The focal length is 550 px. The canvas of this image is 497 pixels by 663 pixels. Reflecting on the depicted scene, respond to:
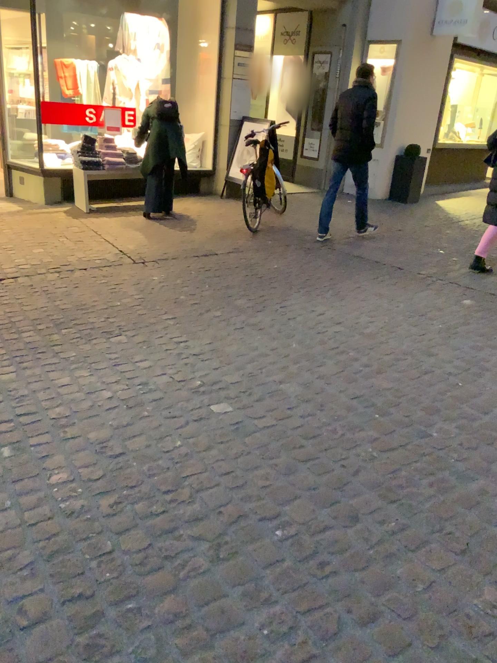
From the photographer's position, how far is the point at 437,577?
1609 mm

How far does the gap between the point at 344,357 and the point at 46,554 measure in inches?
77.6

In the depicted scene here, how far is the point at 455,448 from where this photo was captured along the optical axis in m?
2.28

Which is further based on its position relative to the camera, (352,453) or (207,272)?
(207,272)

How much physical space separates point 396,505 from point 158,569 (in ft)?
2.79

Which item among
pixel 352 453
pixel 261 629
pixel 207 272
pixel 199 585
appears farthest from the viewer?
pixel 207 272

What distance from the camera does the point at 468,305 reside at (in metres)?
4.06

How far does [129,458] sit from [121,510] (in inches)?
12.4

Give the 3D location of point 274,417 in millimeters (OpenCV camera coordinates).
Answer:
(122, 422, 2492)

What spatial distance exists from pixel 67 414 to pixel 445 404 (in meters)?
1.77

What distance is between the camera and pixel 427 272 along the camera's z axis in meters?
4.93

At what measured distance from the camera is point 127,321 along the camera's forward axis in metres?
3.63

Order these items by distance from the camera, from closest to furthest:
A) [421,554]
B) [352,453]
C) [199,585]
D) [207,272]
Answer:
[199,585], [421,554], [352,453], [207,272]

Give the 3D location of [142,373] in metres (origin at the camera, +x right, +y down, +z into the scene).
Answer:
(-0.55, 0.26, 2.88)

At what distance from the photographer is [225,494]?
6.38ft

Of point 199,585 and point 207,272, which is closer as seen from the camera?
point 199,585

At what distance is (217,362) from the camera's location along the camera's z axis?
3039mm

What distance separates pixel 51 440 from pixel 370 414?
55.4 inches

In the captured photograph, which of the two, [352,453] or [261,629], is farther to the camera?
[352,453]

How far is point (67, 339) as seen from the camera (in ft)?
10.9

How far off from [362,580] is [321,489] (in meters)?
0.43

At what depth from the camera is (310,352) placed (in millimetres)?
3221

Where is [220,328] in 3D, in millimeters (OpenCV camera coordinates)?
(-178, 30, 3539)
